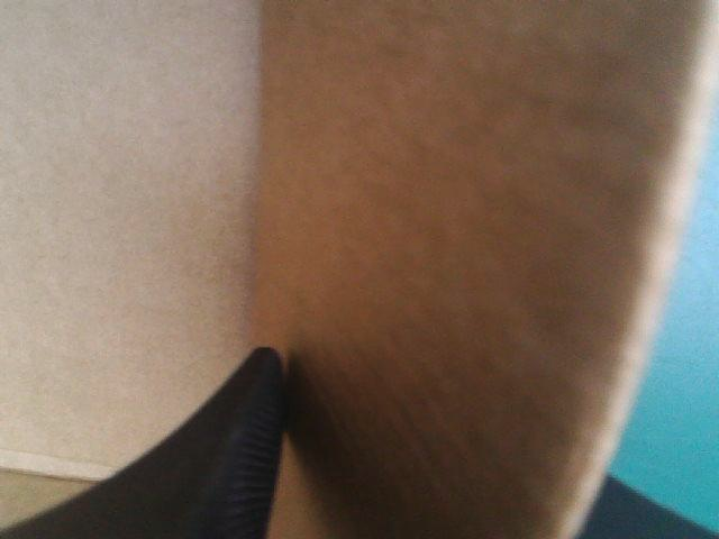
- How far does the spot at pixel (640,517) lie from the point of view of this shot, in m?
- Somewhere near 0.064 meters.
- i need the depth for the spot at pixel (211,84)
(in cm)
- Somewhere near 14.6 centimeters.
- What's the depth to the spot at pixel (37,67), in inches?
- About 5.7 inches.
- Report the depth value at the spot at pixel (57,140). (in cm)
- 15.0 centimeters or so.
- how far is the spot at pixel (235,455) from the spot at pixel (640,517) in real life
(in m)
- About 0.052 meters apart.
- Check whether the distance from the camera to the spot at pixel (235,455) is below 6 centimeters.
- No
